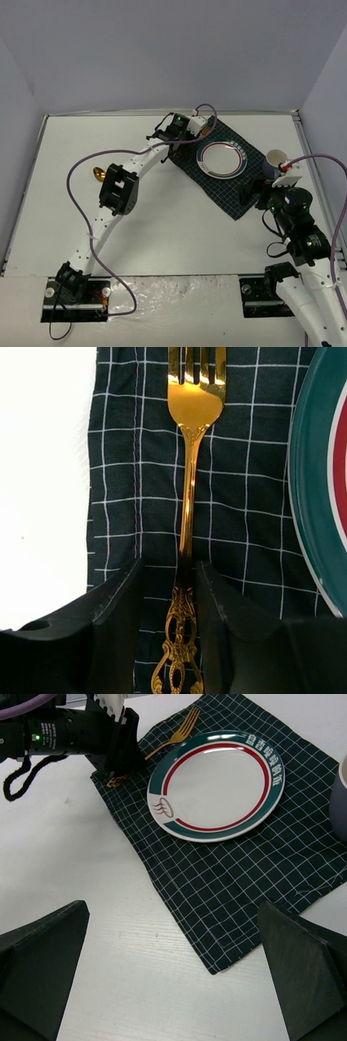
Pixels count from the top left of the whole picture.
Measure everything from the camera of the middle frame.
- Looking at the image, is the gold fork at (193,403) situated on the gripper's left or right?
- Right
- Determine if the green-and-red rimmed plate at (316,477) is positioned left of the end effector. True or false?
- False
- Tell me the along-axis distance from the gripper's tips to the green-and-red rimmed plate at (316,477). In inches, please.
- ~0.5 inches
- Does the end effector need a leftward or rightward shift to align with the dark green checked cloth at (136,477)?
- Left
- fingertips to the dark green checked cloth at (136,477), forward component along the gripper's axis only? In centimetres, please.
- ~2.7 centimetres
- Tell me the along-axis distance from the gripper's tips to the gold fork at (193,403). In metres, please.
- ~0.046 metres
